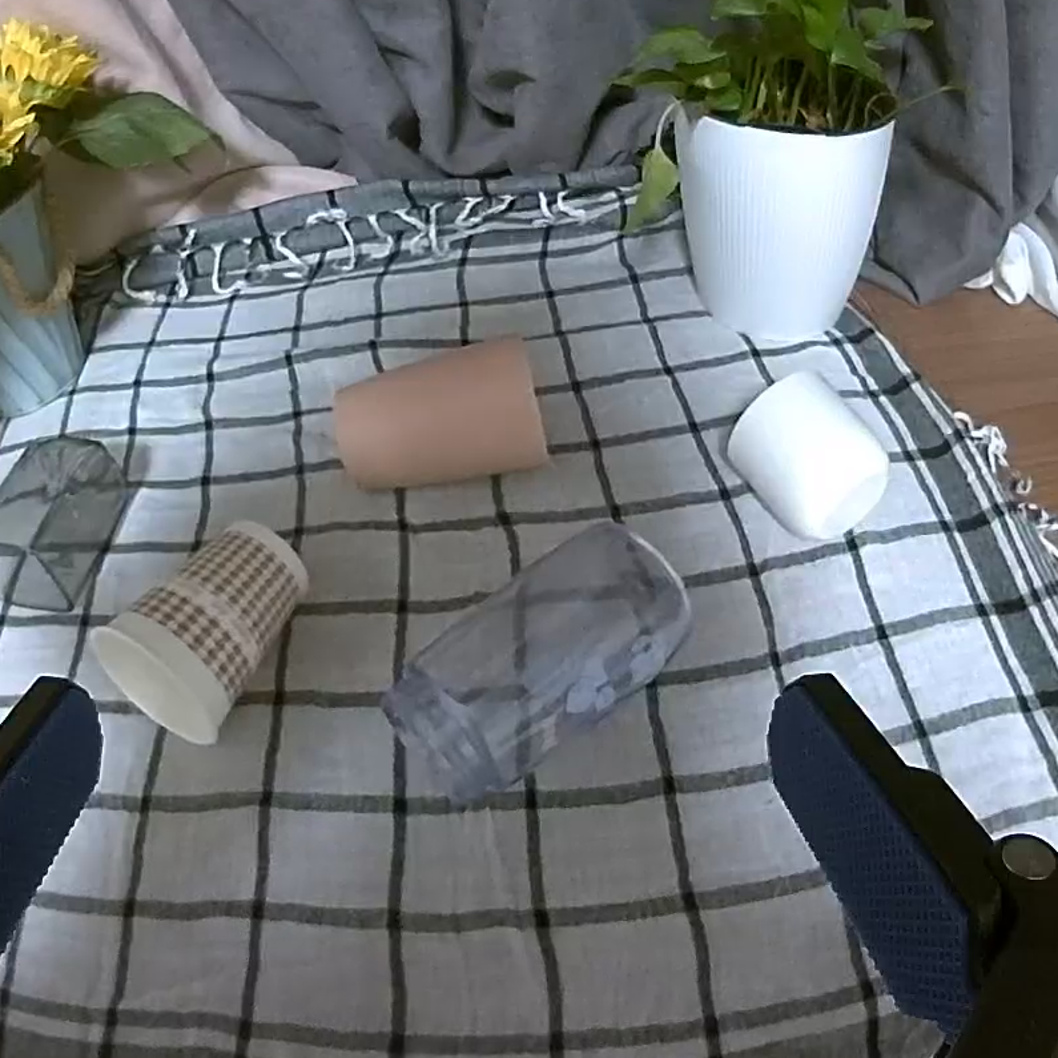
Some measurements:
(1) Suppose the photo fades out column by column, beginning on the right. Is the white potted plant gone before the middle of the picture?
Solution: yes
(2) In which direction, right or left, would the white potted plant travel across the frame if it were brought toward the middle?
Solution: left
(3) If a person described the pink cup at (442, 413) as being to the left of the small white cup at (808, 453) here, did they get it right?
Solution: yes
(4) Starting a slow downward pan at the top of the picture, which would a viewer see before the other: the small white cup at (808, 453) or the white potted plant?
Solution: the white potted plant
(5) If you crop this photo a little at a time from the bottom edge, which of the pink cup at (442, 413) or the white potted plant gets cut off first?
Solution: the pink cup
